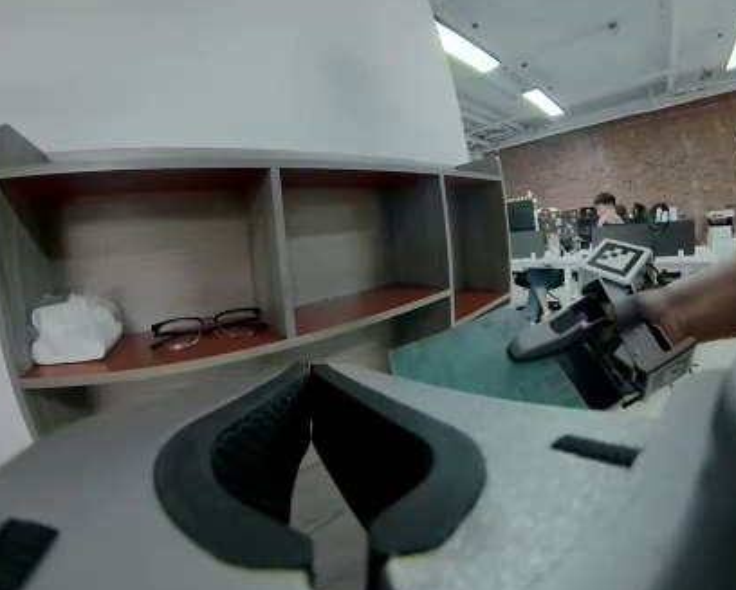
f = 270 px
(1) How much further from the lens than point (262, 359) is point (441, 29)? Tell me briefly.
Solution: Around 82 cm, I think.
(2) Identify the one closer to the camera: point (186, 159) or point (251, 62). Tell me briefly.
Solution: Point (186, 159).
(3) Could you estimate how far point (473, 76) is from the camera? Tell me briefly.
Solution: Roughly 249 cm.
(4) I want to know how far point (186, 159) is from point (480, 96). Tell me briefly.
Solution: Somewhere around 409 cm.
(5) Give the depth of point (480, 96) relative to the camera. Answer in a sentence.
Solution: It's 301 cm away.
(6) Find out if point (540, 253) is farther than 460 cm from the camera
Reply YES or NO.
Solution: NO
